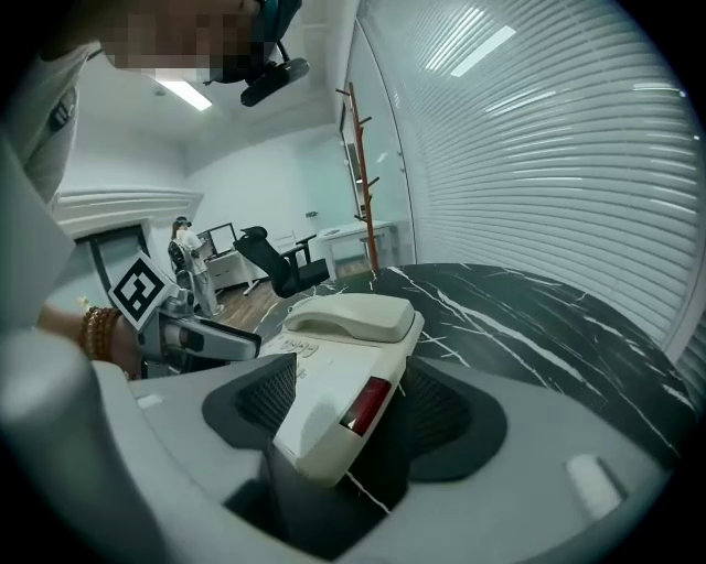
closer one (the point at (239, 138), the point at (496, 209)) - the point at (496, 209)
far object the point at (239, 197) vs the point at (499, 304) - the point at (239, 197)
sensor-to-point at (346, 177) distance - 2.52 meters
